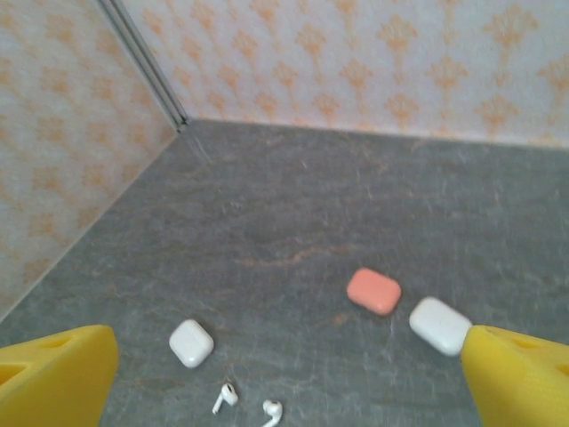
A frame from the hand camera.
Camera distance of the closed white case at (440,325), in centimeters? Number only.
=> 36.0
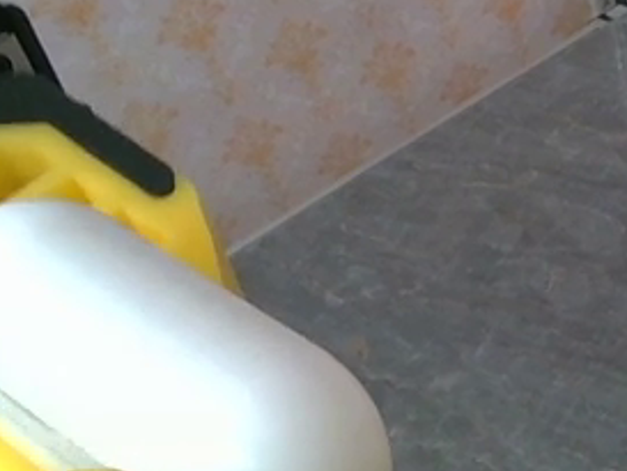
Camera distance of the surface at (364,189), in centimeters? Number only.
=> 75.7
